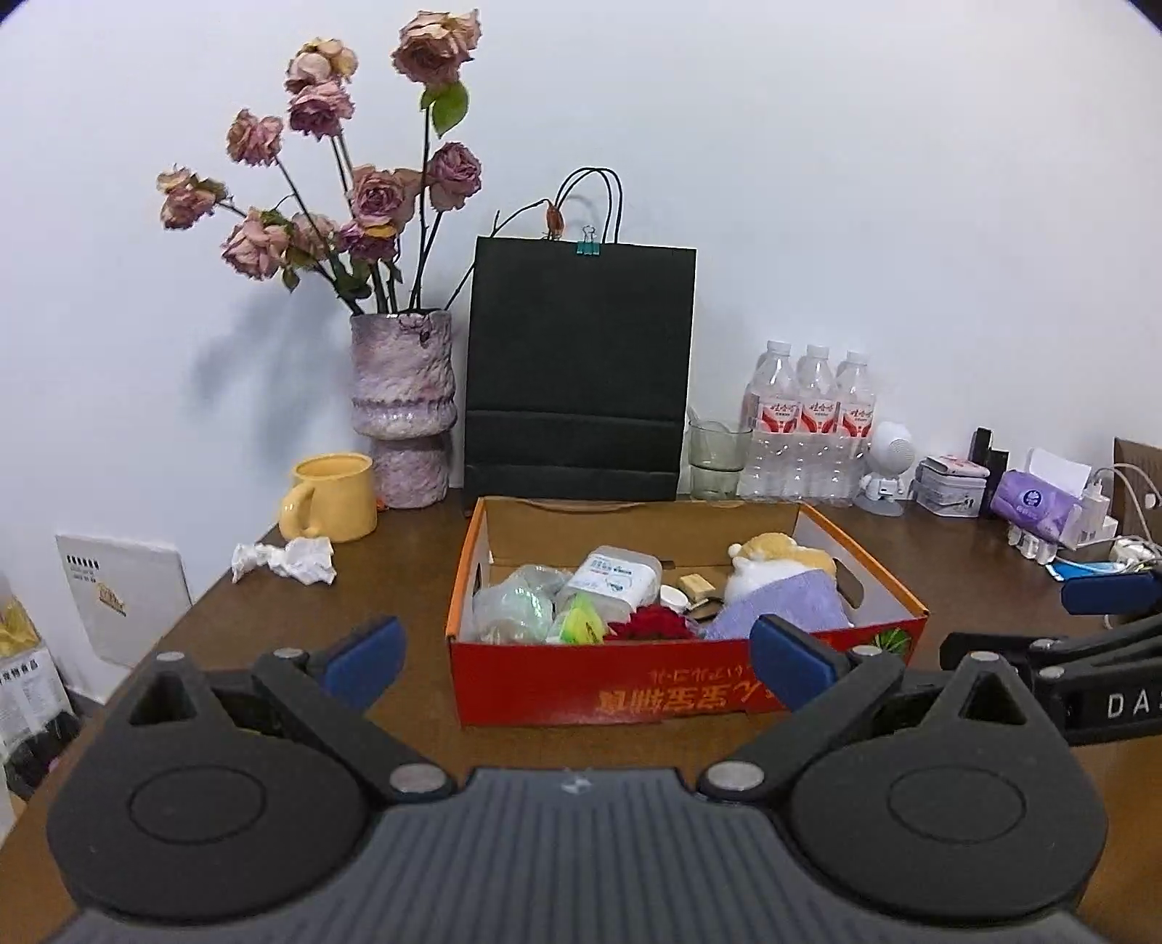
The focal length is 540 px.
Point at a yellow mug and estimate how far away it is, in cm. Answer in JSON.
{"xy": [332, 496], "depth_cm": 52.7}
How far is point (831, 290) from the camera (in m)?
0.672
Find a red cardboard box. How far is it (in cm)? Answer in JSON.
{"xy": [615, 683], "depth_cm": 30.5}
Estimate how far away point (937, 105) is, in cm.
56.6
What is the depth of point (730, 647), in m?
0.302
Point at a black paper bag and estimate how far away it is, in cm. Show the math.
Pixel: (579, 346)
Opposite edges: (467, 371), (687, 382)
Apparent size = sqrt((687 - 467)**2 + (382 - 371)**2) = 220 px
Physical size ~ 24.6 cm
Distance from the camera = focal length * physical size / apparent size = 540 * 24.6 / 220 = 60.4 cm
